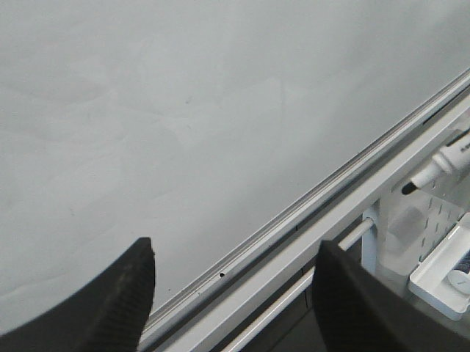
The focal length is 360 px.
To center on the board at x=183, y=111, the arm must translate left.
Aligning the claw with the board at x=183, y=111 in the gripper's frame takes 2.4 cm to the left and 3.3 cm up.
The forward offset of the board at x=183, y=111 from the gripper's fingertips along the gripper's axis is 7.7 cm.
